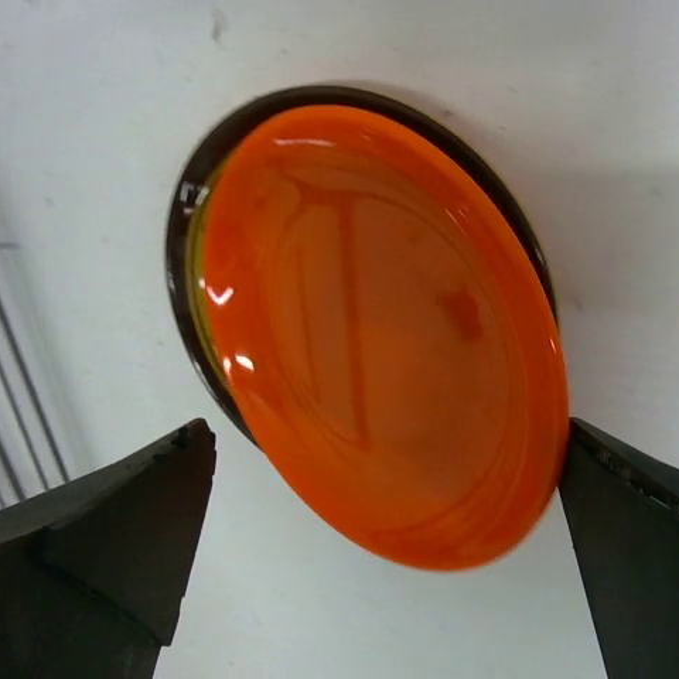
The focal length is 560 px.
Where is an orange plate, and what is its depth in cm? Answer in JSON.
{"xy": [384, 331], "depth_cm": 19.2}
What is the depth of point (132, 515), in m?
0.100
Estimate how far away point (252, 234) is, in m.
0.191
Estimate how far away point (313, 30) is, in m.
0.174
